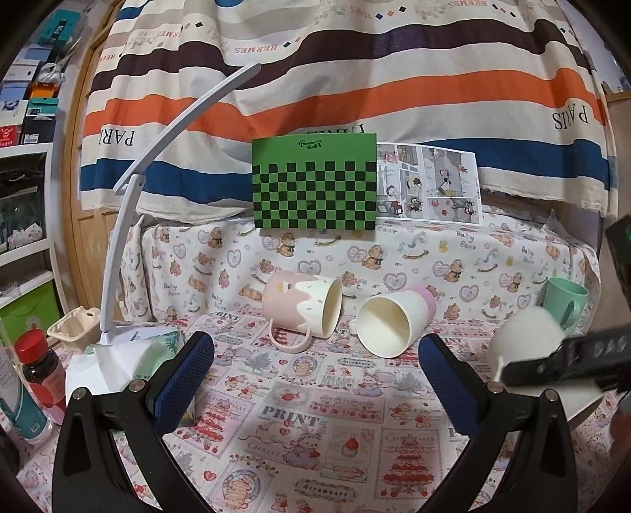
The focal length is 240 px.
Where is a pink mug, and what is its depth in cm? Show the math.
Position in the image: (303, 303)
Edges: (295, 352), (305, 274)
Size in the image = √((305 − 295)² + (352 − 274)²) = 79 px
Actual size ≈ 10.2 cm
Depth = focal length × actual size / size in the image = 240 × 10.2 / 79 = 31.0 cm
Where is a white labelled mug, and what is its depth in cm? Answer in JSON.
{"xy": [393, 319], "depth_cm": 29.8}
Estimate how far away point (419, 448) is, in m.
0.145
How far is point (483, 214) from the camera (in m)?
0.390
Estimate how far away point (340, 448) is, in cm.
15.6
